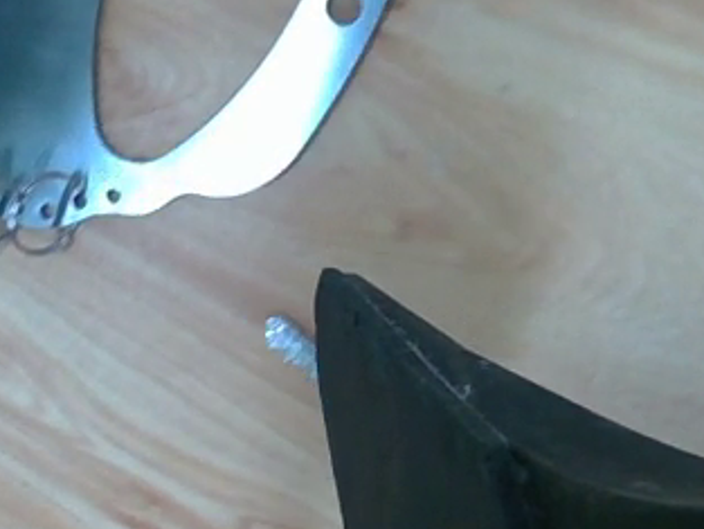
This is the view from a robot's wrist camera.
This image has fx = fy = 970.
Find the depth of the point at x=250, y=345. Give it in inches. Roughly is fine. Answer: 10 inches
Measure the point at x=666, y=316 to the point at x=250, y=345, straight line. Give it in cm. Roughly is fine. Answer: 9 centimetres
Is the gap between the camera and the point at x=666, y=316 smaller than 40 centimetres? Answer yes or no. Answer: yes
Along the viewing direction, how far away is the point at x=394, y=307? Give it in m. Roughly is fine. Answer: 0.13 metres
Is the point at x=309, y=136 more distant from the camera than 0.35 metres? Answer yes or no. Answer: no
